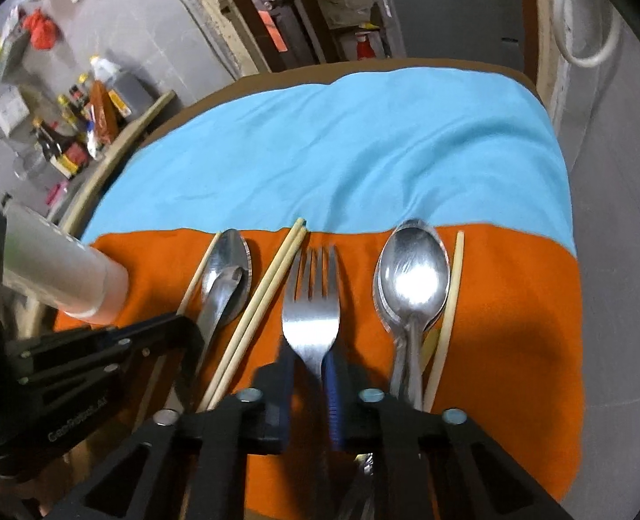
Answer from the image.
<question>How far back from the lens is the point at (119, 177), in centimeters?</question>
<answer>28.9 centimeters</answer>
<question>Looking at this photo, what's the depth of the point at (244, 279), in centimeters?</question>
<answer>14.7 centimeters</answer>
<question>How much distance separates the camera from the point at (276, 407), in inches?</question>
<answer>2.8 inches</answer>
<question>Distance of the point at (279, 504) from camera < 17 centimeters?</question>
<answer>Yep</answer>
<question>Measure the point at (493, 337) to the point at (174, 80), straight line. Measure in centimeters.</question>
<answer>80.2 centimeters</answer>
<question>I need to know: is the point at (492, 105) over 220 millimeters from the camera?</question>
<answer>Nope</answer>
